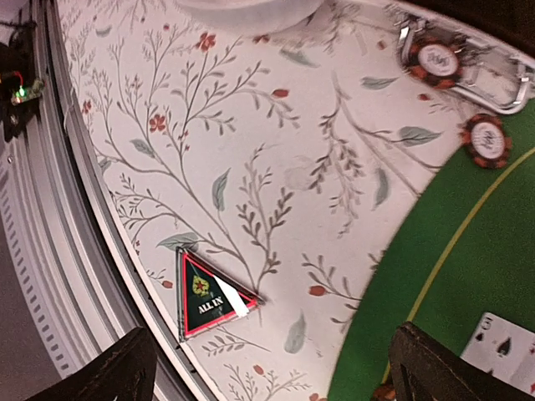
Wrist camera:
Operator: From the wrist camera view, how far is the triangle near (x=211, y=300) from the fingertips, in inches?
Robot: 3.7
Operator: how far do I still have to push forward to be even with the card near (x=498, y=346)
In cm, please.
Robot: 1.6
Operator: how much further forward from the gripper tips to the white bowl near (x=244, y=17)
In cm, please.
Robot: 10.9
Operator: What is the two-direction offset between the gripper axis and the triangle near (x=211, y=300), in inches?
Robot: left 1.5, down 1.9
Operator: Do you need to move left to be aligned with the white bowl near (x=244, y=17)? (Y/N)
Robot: Y
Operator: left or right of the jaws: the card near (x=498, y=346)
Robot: right
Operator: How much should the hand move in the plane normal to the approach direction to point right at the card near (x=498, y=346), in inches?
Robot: right 6.3, down 2.5
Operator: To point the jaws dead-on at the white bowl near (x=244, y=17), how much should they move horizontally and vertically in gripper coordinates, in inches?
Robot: left 0.6, up 4.8
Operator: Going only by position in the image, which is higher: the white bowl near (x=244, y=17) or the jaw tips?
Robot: the white bowl near (x=244, y=17)
